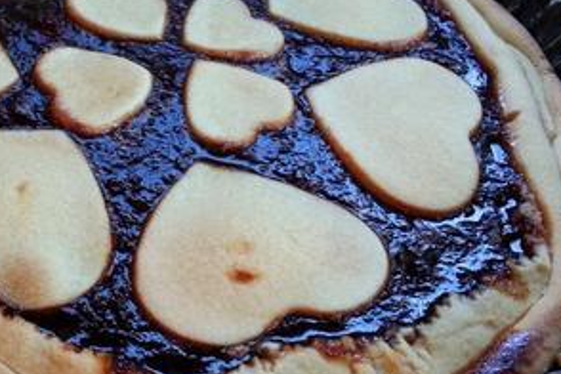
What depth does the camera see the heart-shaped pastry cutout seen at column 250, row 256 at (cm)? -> 37.9 cm or so.
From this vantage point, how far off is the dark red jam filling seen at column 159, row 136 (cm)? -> The camera is 40.6 cm from the dark red jam filling seen at column 159, row 136.
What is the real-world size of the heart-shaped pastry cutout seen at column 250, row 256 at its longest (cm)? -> Maybe 6.7 cm.
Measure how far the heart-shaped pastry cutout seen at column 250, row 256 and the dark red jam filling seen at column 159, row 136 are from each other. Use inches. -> Best guess: 1.9 in.
